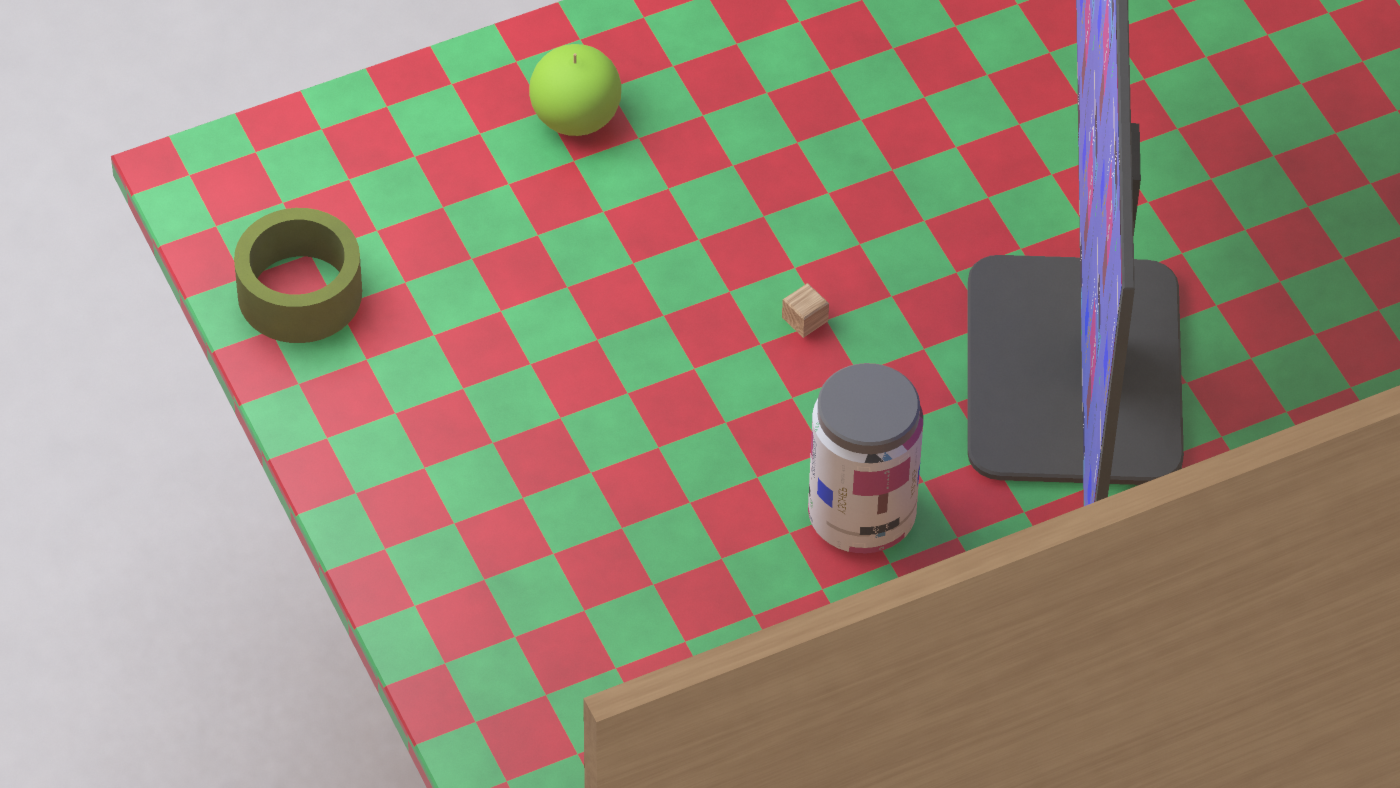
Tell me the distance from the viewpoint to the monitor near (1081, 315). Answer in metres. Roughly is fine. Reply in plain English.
The camera is 4.0 m from the monitor near (1081, 315).

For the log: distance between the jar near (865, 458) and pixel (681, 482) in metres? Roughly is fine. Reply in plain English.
My estimate is 0.2 m.

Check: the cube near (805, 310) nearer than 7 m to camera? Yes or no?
Yes.

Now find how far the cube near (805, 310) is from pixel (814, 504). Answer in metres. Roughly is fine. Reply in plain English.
About 0.2 m.

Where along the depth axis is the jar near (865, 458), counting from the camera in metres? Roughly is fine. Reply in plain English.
Looks like 4.0 m.

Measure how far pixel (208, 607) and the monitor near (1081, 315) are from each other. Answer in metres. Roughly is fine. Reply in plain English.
Roughly 1.1 m in a straight line.

